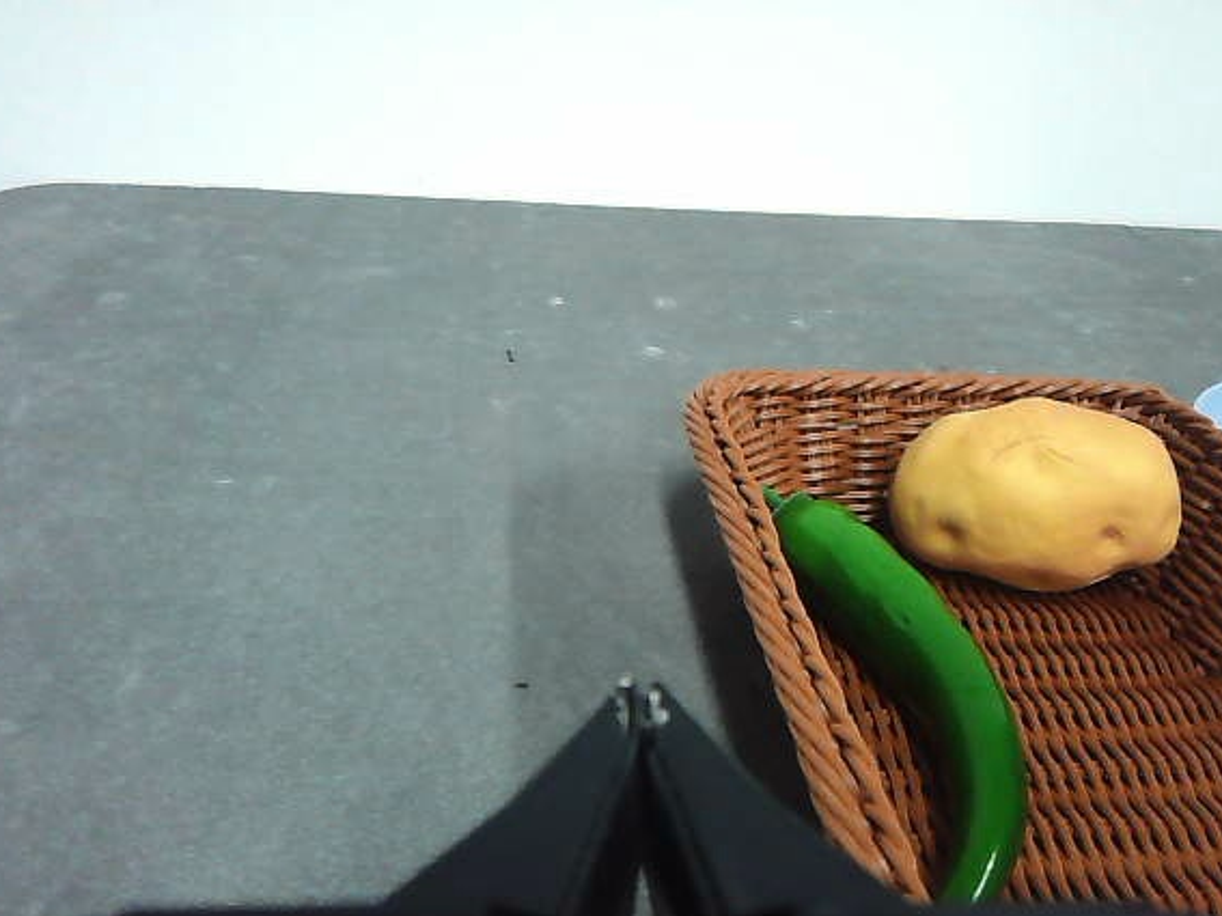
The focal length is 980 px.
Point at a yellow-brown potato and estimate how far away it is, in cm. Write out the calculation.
Position in the image: (1035, 494)
Edge pixels: (1035, 399), (1035, 589)
Apparent size = 589 - 399 = 190 px
Real size ≈ 6.5 cm
Depth = focal length * real size / apparent size = 980 * 6.5 / 190 = 33.5 cm
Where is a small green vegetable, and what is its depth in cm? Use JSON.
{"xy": [876, 598], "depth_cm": 29.3}
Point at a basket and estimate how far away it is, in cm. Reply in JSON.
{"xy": [1158, 684], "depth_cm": 31.2}
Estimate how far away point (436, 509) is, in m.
0.38
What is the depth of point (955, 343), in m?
0.57
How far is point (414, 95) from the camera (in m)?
0.68
